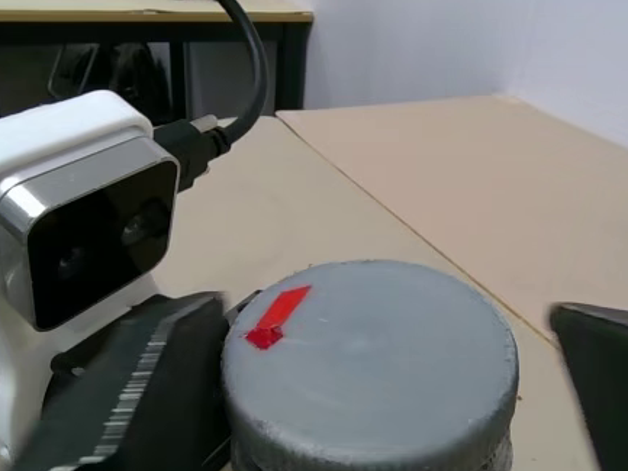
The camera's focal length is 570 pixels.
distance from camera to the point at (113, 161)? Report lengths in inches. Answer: 5.3 inches from the camera.
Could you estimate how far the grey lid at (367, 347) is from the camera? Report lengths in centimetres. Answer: 8.8 centimetres or so.
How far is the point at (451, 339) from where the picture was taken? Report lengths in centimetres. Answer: I'd say 8.9 centimetres.
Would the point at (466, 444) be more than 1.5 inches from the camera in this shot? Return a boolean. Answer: true
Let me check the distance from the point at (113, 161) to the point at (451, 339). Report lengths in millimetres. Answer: The distance is about 89 millimetres.
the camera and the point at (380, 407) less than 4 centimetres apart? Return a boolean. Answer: false
